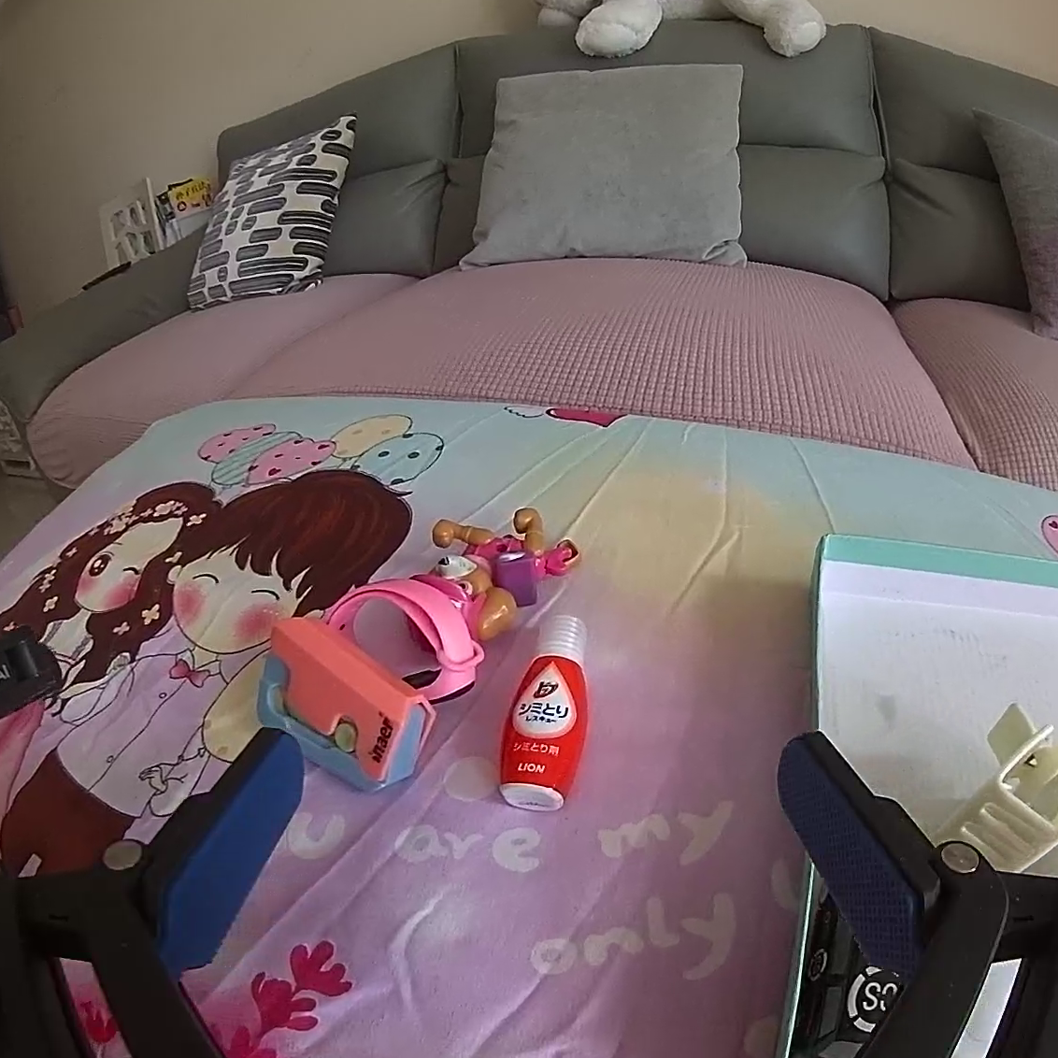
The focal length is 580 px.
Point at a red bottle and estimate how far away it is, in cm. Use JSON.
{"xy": [545, 714], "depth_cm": 18.7}
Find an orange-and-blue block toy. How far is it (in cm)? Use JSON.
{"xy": [348, 708], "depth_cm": 18.4}
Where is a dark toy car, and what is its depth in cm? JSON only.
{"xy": [851, 1000], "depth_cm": 9.3}
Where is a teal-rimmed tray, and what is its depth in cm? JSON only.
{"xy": [1020, 638], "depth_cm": 18.5}
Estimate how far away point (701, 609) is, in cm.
23.2
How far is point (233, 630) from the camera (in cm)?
25.5
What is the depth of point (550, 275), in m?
0.647
